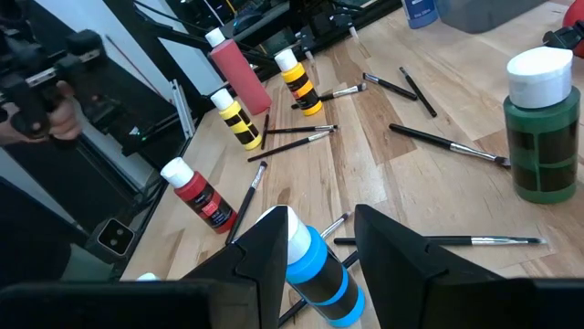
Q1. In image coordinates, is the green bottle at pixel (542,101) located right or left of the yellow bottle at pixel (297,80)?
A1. right

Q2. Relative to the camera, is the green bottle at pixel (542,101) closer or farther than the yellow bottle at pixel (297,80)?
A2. closer

